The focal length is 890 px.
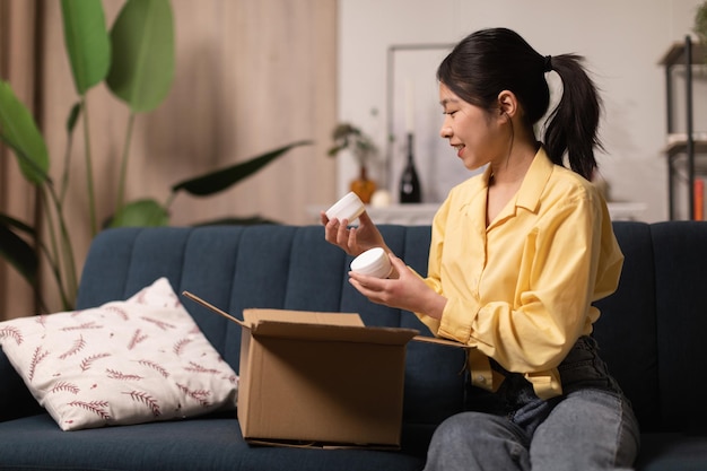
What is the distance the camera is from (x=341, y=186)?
4.25 m

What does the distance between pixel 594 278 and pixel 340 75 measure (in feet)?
9.52

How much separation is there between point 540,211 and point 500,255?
0.11 m

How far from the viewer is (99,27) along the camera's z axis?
3.57 m

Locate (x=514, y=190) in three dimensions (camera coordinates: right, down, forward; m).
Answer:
(0.31, -0.09, 1.70)

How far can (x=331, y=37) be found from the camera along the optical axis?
4289 millimetres

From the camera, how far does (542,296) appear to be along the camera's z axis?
1465 millimetres

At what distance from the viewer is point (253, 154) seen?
14.2 ft

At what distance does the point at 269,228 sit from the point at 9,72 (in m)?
2.51

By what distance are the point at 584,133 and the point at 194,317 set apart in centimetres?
103

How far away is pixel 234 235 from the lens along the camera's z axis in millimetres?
2225

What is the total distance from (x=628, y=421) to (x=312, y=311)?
836 millimetres

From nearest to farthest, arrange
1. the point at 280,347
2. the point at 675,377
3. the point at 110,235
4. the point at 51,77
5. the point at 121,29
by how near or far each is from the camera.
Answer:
the point at 280,347 < the point at 675,377 < the point at 110,235 < the point at 121,29 < the point at 51,77

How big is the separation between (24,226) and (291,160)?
4.36 feet

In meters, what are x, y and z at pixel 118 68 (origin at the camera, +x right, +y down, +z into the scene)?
(-0.99, -0.70, 3.75)

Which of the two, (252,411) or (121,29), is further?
(121,29)

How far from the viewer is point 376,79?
4.21 metres

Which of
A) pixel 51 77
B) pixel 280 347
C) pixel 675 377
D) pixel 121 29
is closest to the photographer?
pixel 280 347

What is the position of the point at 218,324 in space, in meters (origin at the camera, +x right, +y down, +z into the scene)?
(-0.32, 0.21, 2.14)

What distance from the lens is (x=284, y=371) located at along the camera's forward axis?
1.60 m

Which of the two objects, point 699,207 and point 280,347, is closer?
point 280,347

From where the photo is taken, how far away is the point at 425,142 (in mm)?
4176

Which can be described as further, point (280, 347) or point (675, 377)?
point (675, 377)
